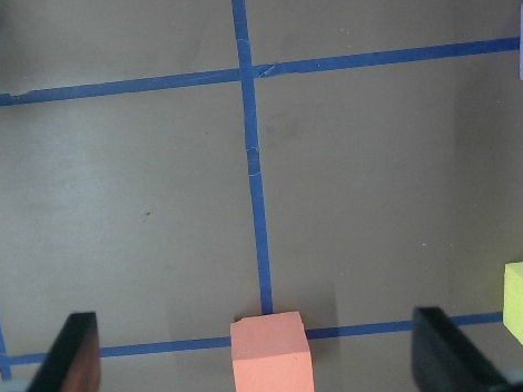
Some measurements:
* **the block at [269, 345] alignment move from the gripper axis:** right 1.3 inches, then down 5.4 inches
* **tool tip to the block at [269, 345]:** 10.9 inches
